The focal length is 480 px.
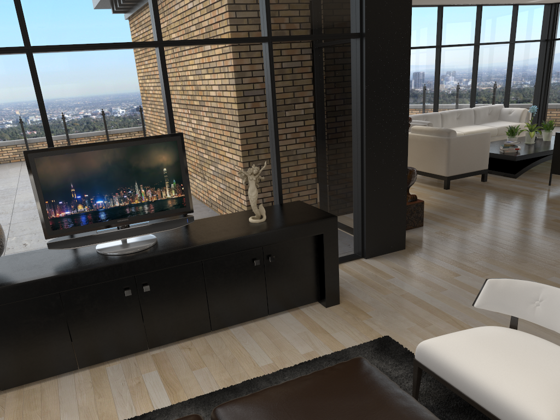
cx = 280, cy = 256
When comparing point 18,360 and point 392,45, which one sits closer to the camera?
point 18,360

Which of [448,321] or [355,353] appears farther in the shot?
[448,321]

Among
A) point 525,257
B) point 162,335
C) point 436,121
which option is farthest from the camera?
point 436,121

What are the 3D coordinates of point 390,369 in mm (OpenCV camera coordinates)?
(684, 702, 2996)

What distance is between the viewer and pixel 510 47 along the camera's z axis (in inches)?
395

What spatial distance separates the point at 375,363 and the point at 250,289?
42.5 inches

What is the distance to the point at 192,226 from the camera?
3.64 meters

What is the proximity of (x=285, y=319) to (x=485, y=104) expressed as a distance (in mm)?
8600

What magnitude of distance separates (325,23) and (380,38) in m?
0.52

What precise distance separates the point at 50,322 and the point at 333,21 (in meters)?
3.18

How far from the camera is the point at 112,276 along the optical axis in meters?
3.04

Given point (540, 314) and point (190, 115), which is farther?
point (190, 115)

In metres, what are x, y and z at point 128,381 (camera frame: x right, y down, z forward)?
(-0.97, 0.80, 3.10)

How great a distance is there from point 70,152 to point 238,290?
4.76 ft

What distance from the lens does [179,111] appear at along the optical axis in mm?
3681

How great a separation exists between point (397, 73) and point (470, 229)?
202 cm

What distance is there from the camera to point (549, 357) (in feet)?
7.47

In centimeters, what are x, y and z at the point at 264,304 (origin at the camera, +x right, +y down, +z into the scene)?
(-12, 37, 370)

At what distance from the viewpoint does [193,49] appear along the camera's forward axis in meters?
3.59

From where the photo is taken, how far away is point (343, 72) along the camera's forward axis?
418 centimetres

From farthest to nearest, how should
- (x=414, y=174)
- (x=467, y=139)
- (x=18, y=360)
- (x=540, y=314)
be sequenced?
(x=467, y=139)
(x=414, y=174)
(x=18, y=360)
(x=540, y=314)

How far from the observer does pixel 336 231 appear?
368 centimetres

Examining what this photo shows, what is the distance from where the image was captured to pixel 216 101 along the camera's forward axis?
12.4ft
